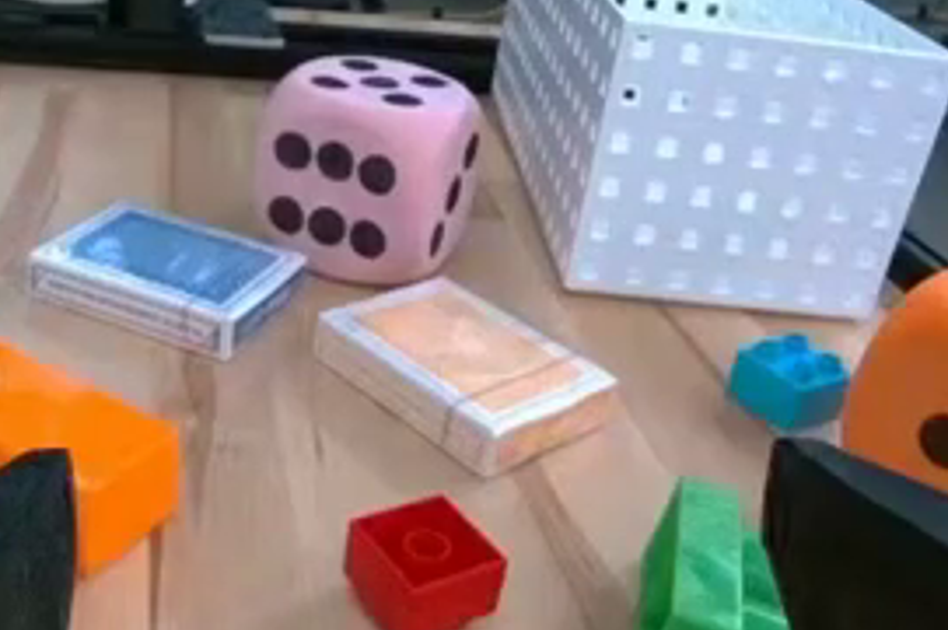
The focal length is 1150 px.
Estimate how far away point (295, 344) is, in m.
0.440
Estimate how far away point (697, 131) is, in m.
0.467
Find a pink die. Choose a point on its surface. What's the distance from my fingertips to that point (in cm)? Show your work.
Where the fingertips would meet: at (449, 510), depth ≈ 10.9 cm
Pink die: at (365, 180), depth ≈ 46.3 cm
Ahead = object depth - fingertip depth = 46.3 - 10.9 = 35.4 cm
Right of the fingertips ≈ 0.0 cm
Down from the fingertips ≈ -7.3 cm
Distance = sqrt(ahead^2 + right^2 + down^2) = sqrt(35.4^2 + 0.0^2 + (-7.3)^2) = 36.1 cm
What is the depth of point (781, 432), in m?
0.426
